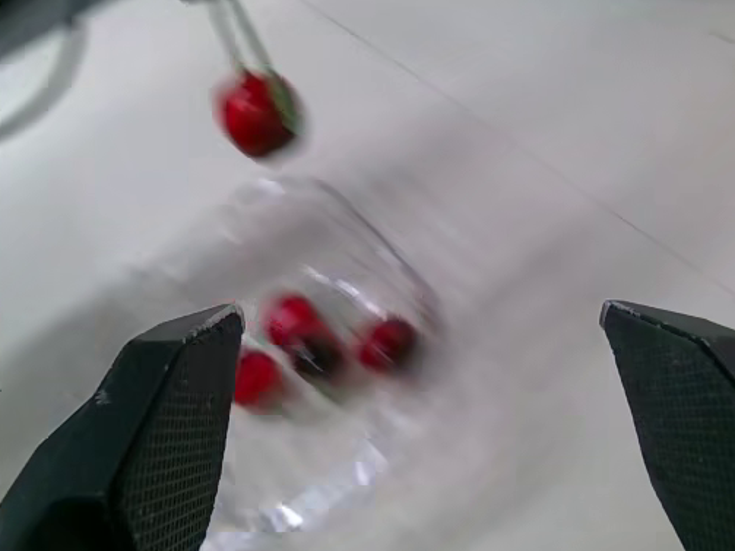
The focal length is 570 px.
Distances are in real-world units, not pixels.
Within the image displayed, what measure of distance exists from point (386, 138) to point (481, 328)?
0.18 metres

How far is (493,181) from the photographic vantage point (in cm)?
36.3

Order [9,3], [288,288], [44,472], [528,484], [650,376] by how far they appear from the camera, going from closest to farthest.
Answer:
[44,472]
[650,376]
[9,3]
[528,484]
[288,288]

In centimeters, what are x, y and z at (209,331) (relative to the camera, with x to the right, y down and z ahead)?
(-2.3, 0.8, 8.5)

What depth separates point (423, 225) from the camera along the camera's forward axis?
0.36 meters

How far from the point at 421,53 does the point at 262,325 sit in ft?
0.89

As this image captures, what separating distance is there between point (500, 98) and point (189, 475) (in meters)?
0.39

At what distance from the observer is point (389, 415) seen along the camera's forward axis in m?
0.29

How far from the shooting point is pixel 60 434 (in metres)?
0.06

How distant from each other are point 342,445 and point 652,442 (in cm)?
21.9

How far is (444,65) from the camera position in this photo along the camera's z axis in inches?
17.89

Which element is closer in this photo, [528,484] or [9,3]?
[9,3]

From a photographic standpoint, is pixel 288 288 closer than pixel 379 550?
No

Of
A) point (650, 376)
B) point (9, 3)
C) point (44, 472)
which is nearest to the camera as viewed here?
point (44, 472)

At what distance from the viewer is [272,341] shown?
31.9 centimetres

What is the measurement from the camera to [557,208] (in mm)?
336

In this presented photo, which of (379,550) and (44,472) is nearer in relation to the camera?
(44,472)

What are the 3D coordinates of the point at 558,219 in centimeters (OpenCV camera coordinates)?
(11.2, -3.2, 33.0)

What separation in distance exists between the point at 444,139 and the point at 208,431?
348 millimetres

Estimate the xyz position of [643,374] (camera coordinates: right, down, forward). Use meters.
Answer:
(0.043, 0.016, 0.088)

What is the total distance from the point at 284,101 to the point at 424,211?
7.18 inches

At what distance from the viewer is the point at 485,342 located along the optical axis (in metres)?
0.30

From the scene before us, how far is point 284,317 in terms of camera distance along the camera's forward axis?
0.31 metres
